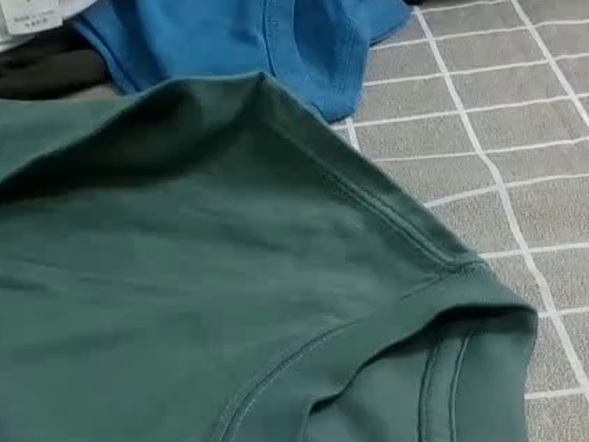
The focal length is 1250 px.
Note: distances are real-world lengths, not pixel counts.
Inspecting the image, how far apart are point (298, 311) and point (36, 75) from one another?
21.5cm

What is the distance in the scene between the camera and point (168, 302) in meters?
0.44

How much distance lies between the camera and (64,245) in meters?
0.48

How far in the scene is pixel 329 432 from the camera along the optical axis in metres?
0.37

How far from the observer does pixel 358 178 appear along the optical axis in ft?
1.56

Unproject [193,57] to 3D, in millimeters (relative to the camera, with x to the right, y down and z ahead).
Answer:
(-45, -73, 567)

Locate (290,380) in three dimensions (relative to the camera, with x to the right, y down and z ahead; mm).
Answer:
(-1, 50, 392)

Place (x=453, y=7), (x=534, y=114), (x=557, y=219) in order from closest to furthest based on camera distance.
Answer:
(x=557, y=219), (x=534, y=114), (x=453, y=7)

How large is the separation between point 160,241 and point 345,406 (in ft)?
0.41

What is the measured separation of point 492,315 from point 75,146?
0.590ft

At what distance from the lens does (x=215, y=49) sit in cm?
57.2

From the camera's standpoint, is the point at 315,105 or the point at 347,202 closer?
the point at 347,202

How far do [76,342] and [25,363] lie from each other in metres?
0.02

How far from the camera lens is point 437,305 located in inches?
15.78

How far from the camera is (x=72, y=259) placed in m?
0.47

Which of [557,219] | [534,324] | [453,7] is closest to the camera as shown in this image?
[534,324]

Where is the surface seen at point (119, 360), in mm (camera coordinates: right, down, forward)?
(-58, 47, 416)

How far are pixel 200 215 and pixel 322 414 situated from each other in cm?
13.2

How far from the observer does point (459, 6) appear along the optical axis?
649 millimetres

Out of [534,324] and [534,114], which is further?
[534,114]

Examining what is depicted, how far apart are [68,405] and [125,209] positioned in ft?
0.38

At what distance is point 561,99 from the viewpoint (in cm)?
54.8
